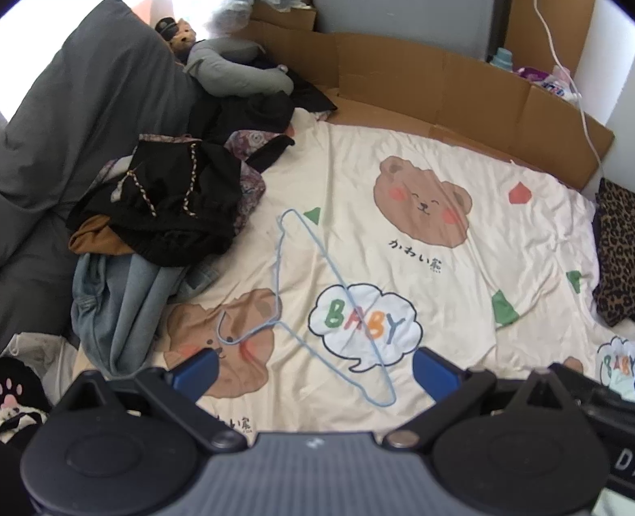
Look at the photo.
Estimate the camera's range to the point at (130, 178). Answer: 44.2 cm.
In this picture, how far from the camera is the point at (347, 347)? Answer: 44.6 cm.
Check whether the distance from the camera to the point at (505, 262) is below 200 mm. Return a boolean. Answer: False
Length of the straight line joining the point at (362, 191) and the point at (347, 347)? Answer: 31.2 cm.
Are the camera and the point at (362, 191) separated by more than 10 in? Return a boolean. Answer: True
